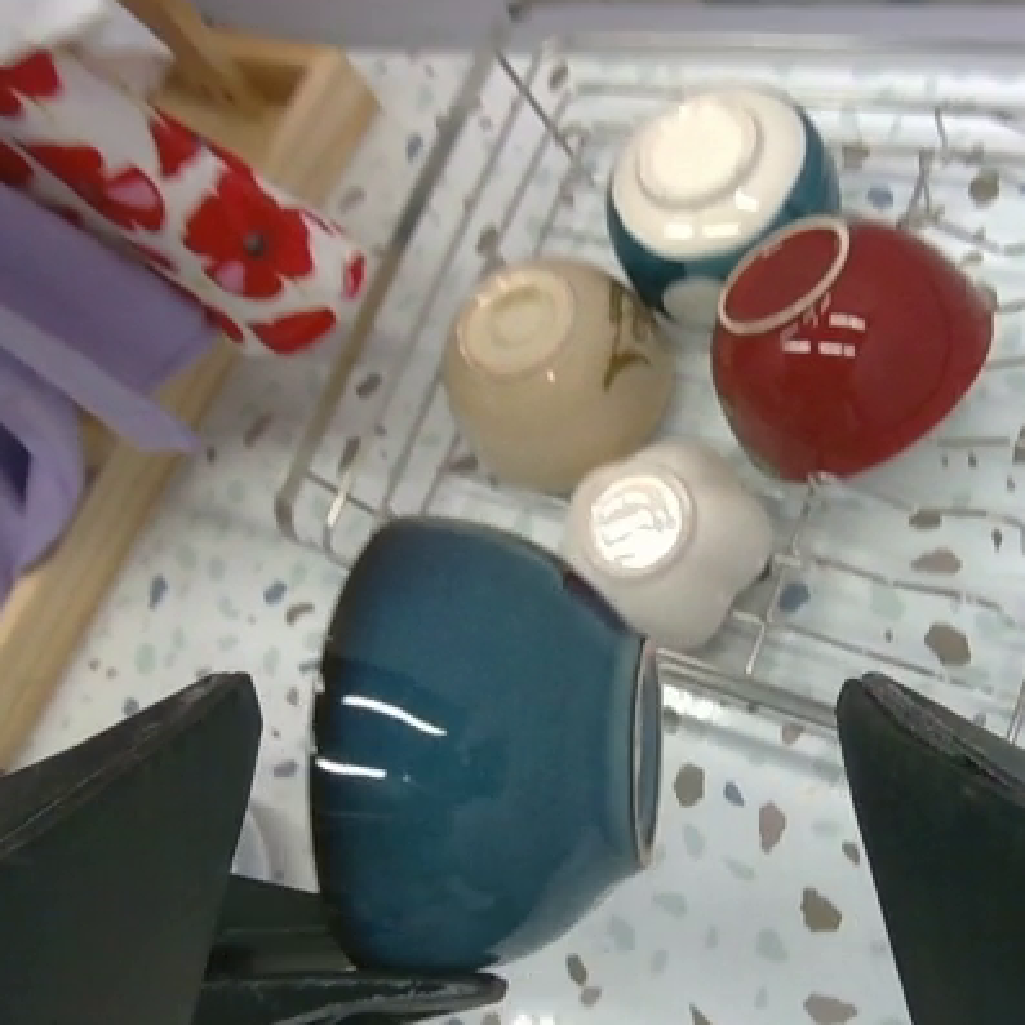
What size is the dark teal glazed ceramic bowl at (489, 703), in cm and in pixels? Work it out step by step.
Actual size ≈ 10.5 cm
Opposite edges: (485, 527), (485, 964)
Size in the image = 964 − 527 = 437 px
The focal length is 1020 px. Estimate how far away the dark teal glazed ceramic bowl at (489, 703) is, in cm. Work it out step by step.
Distance = focal length × actual size / size in the image = 1020 × 10.5 / 437 = 24.5 cm
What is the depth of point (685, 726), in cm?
47.4
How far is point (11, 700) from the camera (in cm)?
60.4
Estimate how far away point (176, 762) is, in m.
0.120
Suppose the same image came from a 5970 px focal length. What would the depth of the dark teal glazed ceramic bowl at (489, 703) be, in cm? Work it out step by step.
Distance = focal length × actual size / size in the image = 5970 × 10.5 / 437 = 143.4 cm
